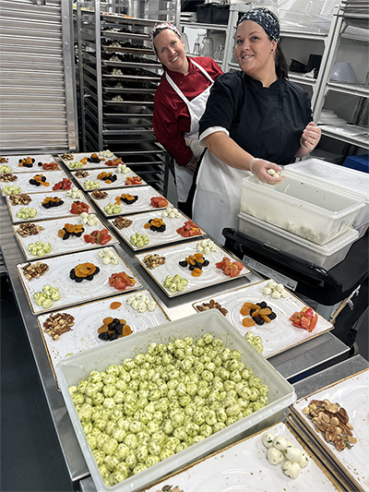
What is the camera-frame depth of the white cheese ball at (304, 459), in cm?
81.3
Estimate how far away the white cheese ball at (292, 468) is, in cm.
79.5
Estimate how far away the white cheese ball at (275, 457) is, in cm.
81.7
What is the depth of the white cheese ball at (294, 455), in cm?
80.6
